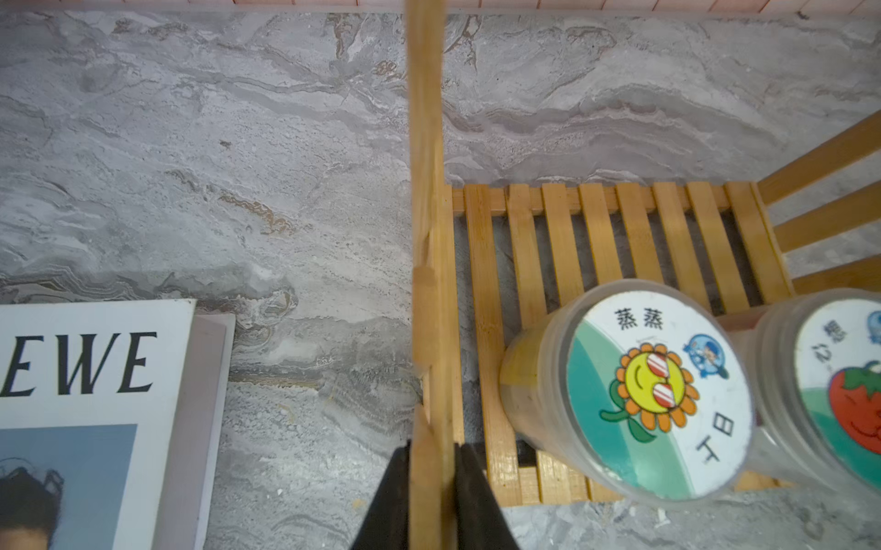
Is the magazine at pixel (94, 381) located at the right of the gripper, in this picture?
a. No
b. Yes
a
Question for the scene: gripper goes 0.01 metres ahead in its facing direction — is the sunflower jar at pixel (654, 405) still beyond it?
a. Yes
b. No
a
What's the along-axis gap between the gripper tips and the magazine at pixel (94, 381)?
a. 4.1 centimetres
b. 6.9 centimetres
b
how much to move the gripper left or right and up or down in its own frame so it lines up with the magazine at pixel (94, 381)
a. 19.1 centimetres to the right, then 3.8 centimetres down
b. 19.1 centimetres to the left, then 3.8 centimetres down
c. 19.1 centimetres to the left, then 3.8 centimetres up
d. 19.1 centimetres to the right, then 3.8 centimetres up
b
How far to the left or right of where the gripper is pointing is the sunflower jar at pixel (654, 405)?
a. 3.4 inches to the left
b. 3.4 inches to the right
b
